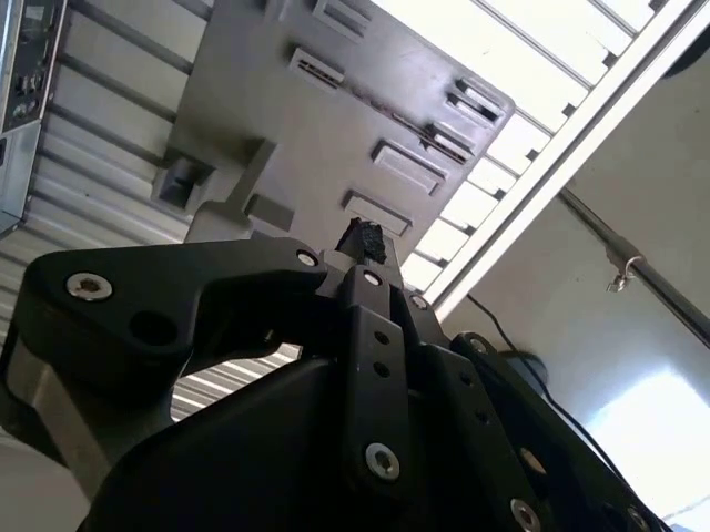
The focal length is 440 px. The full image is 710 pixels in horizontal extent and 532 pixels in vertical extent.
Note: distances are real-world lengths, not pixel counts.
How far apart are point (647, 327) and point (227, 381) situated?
1528mm

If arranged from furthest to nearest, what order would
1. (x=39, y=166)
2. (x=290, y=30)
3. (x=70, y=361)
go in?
(x=39, y=166) → (x=290, y=30) → (x=70, y=361)

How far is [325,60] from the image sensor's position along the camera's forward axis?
0.988ft

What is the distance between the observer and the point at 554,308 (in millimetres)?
1424

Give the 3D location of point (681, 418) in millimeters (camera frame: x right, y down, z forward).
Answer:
(1322, 619, 1751)

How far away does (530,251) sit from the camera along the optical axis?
1301mm

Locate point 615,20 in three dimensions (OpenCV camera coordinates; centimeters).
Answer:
(17.8, -16.6, 29.5)

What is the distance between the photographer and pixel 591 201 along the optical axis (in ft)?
3.995

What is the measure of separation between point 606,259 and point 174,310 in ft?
4.871

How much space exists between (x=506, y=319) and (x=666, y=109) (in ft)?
2.385

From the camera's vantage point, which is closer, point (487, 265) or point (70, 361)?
point (70, 361)

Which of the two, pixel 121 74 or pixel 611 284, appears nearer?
pixel 121 74

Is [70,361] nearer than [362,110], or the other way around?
[70,361]

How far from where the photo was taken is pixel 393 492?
5.9 cm

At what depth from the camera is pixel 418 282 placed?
1.358ft

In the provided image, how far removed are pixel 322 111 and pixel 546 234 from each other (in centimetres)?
111.5

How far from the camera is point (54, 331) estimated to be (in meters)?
0.064

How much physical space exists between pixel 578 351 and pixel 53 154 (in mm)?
1623

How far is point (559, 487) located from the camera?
0.082 m

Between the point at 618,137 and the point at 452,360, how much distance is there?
126.9 cm

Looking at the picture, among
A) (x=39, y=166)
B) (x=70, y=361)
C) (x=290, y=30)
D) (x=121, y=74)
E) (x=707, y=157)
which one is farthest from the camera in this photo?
(x=707, y=157)

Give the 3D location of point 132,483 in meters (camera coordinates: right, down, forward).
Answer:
(-0.026, 0.026, 0.052)

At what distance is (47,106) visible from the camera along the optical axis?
324 mm
